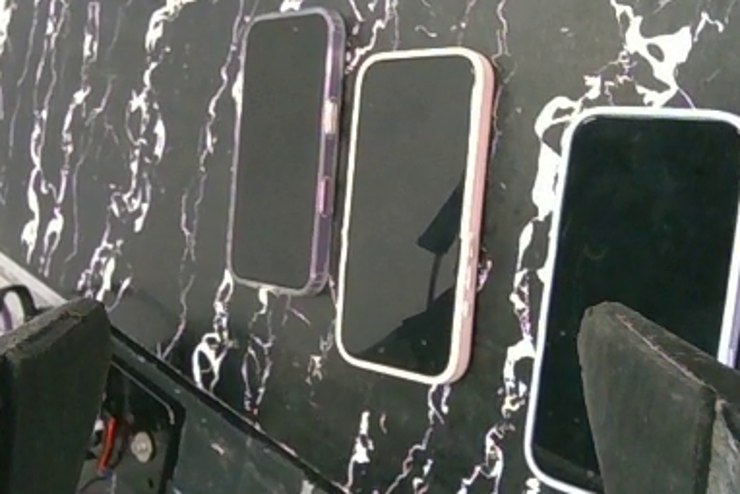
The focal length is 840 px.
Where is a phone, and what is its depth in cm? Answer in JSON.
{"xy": [421, 123], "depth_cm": 38.7}
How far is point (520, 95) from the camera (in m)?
0.365
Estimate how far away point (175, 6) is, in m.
0.547
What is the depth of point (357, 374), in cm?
42.4
